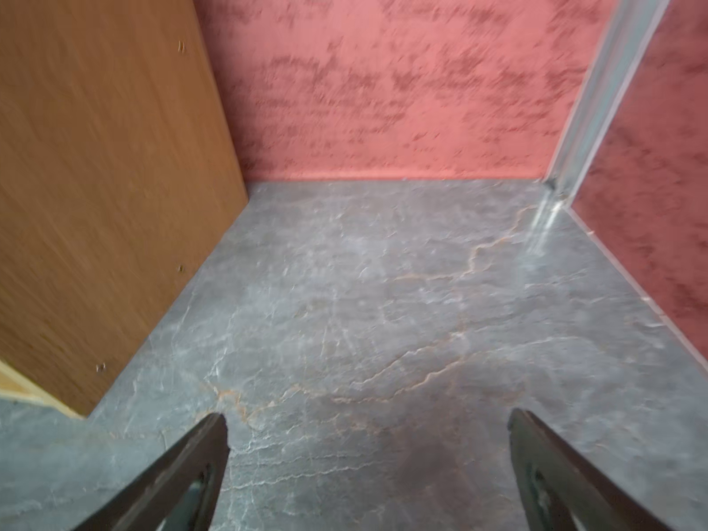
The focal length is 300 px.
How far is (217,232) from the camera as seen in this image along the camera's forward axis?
334 millimetres

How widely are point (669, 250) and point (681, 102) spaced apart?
0.139 m

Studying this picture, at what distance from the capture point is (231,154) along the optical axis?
343 millimetres

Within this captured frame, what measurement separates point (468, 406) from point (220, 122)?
340 mm

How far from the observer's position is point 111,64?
19.9cm

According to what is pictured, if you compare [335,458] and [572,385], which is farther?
[572,385]

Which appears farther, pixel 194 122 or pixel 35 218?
pixel 194 122

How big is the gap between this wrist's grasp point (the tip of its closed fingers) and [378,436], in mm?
115

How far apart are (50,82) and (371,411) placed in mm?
262

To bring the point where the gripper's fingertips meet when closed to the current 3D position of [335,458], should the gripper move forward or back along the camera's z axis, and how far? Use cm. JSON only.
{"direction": "forward", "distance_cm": 9.2}

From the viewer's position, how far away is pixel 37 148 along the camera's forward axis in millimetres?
165

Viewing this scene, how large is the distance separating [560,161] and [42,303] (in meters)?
0.571

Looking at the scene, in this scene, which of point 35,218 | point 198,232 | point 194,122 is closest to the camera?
point 35,218

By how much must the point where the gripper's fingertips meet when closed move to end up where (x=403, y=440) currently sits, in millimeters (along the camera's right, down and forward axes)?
(29, 56, 97)

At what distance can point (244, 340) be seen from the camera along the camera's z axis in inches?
9.81

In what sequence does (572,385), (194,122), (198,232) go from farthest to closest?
(198,232)
(194,122)
(572,385)

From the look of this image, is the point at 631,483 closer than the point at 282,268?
Yes

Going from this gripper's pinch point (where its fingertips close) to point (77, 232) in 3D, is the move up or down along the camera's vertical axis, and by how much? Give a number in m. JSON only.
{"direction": "up", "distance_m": 0.068}

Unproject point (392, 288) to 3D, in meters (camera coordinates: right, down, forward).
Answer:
(0.038, 0.020, 0.284)

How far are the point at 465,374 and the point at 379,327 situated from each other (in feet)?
0.246

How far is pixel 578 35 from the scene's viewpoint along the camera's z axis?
344 millimetres

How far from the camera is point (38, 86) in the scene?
16.2 cm

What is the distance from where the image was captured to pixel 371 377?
0.223m

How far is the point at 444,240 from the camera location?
331 millimetres

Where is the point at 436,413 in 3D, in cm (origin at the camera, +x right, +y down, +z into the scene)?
(5.7, 9.4, 20.4)

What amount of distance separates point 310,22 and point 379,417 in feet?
1.288

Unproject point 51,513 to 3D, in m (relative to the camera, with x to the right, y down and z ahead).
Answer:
(-0.170, 0.130, 0.176)
